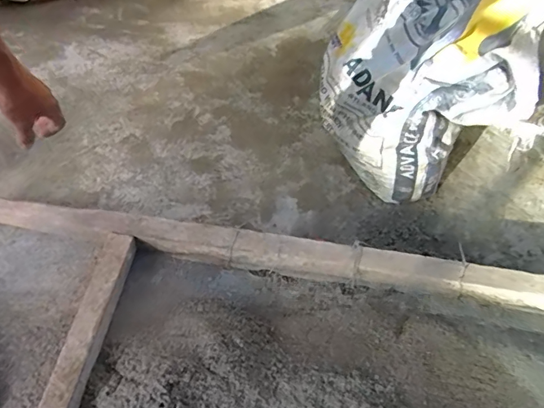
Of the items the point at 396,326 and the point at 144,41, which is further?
the point at 144,41

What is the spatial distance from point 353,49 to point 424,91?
6.94 inches

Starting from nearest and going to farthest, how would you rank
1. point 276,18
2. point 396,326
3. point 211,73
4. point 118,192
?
1. point 396,326
2. point 118,192
3. point 211,73
4. point 276,18

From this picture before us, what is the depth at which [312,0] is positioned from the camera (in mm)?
1277

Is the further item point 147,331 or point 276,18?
point 276,18

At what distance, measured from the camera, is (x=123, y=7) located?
3.886 feet

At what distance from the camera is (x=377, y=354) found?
0.664 m

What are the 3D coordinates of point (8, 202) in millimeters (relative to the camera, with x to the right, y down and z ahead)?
(-470, -3, 781)

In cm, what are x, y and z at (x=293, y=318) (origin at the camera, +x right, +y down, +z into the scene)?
(3.4, 18.4, 72.1)

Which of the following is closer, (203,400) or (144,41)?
(203,400)

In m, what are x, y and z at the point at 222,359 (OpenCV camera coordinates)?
(-0.071, 0.220, 0.631)

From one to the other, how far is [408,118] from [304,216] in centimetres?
27.3

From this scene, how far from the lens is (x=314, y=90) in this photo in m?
1.059

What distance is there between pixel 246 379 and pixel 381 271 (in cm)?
28.1

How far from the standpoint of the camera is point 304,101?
105.0 cm

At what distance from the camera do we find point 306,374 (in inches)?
25.42

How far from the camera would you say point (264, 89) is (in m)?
1.073

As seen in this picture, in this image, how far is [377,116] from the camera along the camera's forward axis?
2.525 ft

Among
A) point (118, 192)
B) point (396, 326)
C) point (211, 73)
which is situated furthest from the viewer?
point (211, 73)

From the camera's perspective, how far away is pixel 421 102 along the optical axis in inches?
27.21

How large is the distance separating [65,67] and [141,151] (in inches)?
13.15

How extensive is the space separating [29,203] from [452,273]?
2.404 feet

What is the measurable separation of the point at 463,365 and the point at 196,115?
2.346 ft
